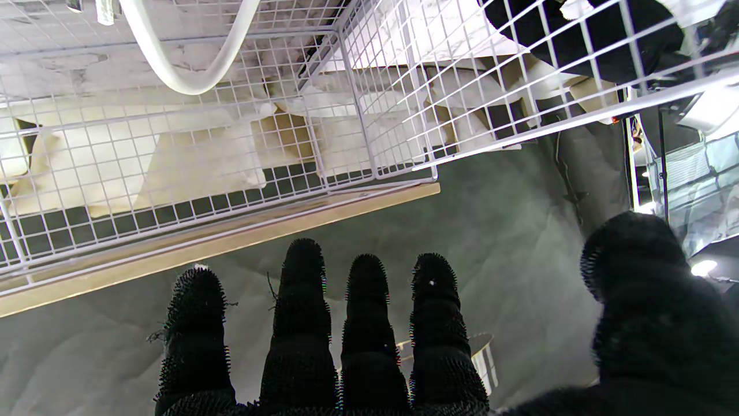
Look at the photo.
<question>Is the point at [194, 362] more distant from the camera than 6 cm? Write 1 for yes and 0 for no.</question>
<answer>1</answer>
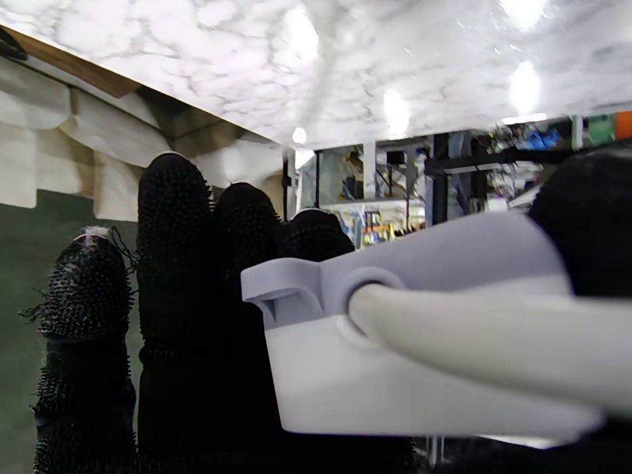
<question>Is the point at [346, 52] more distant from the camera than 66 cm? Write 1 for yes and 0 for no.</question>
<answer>0</answer>
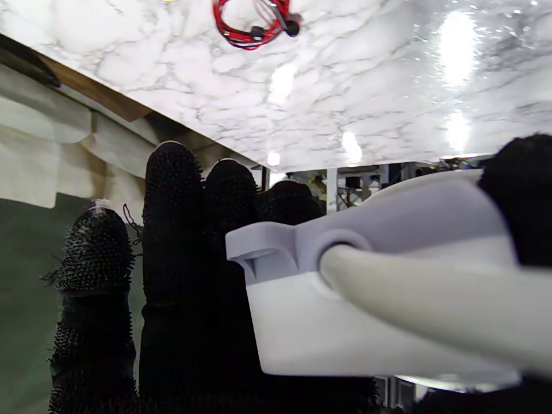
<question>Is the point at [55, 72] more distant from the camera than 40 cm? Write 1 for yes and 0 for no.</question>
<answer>1</answer>
